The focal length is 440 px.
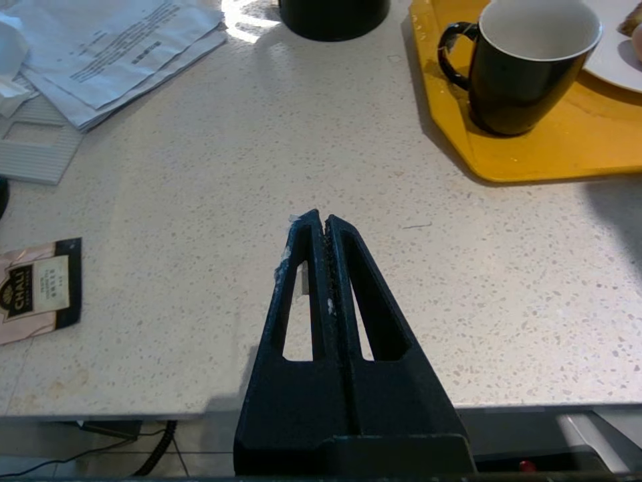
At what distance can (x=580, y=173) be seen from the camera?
401 millimetres

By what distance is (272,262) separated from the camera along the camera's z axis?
380mm

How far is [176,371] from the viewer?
1.106 feet

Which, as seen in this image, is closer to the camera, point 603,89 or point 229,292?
point 229,292

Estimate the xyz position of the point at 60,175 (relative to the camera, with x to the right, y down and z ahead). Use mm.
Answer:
(-278, -70, 434)

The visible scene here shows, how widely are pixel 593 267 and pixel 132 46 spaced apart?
0.558 meters

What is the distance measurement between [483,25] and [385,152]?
0.134 meters

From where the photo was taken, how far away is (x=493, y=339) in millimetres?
344

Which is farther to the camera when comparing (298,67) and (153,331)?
(298,67)

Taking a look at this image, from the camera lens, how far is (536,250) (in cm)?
37.9

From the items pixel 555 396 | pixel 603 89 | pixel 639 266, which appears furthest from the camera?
pixel 603 89

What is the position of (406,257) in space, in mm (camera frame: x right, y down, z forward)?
(72, 14, 378)

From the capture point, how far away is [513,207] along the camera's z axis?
0.399 meters

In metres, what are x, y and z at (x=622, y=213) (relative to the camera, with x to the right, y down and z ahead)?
(0.259, -0.023, 0.394)

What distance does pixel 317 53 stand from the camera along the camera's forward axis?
1.678ft

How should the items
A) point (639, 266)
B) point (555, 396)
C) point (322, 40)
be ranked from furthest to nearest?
point (322, 40), point (639, 266), point (555, 396)

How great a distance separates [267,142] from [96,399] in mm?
289

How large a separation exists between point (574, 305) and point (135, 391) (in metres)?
0.355

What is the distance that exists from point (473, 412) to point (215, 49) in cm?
48.1

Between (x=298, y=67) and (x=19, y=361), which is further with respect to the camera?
(x=298, y=67)

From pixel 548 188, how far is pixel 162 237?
0.360 metres

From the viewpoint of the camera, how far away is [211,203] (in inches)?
16.30

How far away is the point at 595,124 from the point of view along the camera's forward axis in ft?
1.451
